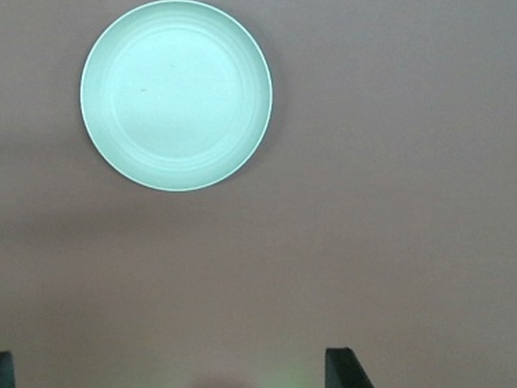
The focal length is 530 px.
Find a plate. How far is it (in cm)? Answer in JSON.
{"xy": [176, 81], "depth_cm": 63.5}
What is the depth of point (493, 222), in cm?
68.9
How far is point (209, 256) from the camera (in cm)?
69.5
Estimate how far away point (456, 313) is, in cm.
72.2
